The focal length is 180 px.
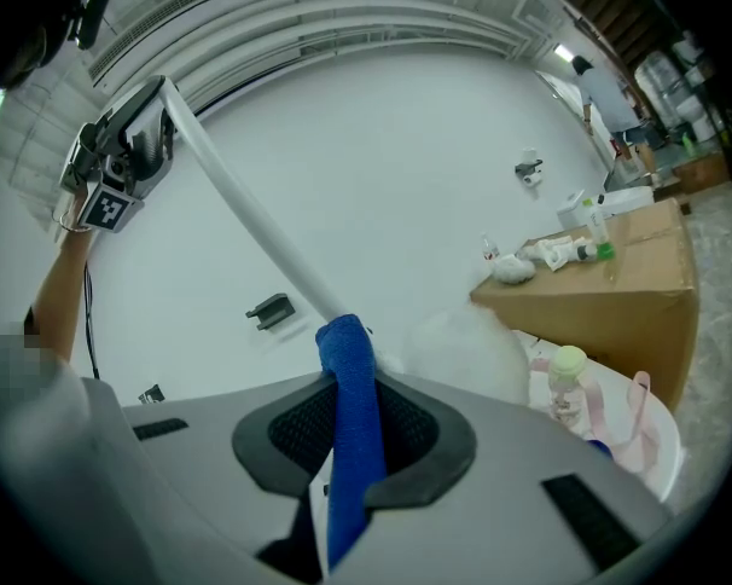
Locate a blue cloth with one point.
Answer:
(350, 391)

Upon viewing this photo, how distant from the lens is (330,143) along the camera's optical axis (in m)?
0.796

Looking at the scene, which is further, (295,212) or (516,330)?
(295,212)

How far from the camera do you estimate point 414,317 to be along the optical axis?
2.688ft

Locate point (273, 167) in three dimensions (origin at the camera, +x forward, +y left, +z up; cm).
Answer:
(77.2, 48.7, 65.6)

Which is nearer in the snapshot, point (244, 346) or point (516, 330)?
point (516, 330)

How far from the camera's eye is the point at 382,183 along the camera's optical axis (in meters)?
0.814

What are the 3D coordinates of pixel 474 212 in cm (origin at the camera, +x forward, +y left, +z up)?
(84.9, -58.6, 42.6)

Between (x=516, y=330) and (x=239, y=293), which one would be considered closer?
(x=516, y=330)

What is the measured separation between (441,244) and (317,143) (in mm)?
856

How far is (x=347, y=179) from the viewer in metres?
0.801

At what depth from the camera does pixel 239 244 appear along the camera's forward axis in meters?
0.760

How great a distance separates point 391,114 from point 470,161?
561mm

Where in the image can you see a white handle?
[250,226]

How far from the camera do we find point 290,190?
780 mm

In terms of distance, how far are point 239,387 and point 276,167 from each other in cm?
115.6

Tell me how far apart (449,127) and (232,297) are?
1.609 meters

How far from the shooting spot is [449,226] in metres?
0.836

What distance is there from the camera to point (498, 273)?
672mm
